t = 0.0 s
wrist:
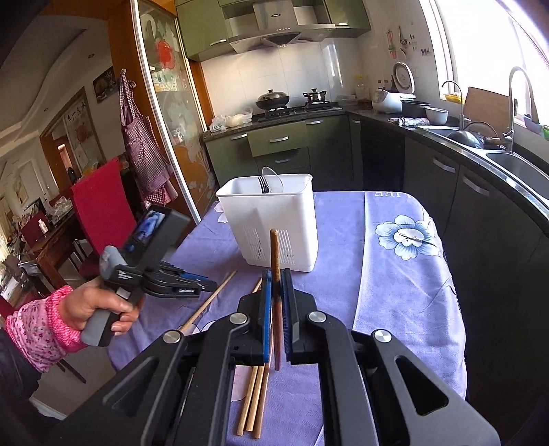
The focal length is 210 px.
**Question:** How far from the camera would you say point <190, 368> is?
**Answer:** 0.06 meters.

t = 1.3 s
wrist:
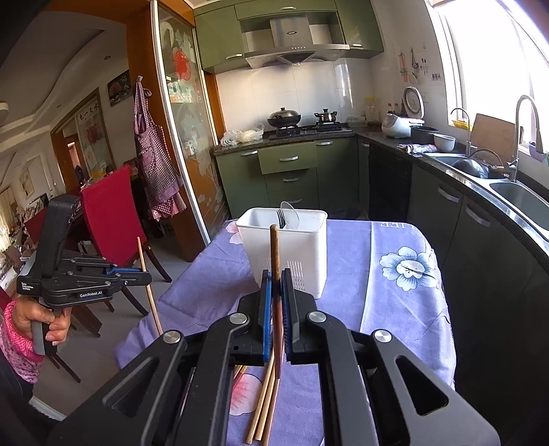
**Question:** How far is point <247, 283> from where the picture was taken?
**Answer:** 0.44 meters.

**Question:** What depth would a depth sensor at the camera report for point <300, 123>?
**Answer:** 2.07 meters.

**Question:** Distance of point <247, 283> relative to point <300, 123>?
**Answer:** 2.08 meters.

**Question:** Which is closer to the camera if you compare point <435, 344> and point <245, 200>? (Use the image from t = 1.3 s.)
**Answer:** Point <435, 344>.

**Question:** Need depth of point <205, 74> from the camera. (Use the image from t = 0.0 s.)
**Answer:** 1.75 meters.

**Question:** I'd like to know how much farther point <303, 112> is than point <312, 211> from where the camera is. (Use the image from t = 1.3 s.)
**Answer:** 1.68 meters.

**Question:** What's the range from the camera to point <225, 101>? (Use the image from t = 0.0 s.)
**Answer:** 1.94 meters.

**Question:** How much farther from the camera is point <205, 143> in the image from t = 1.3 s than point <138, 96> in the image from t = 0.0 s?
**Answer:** 0.69 meters.

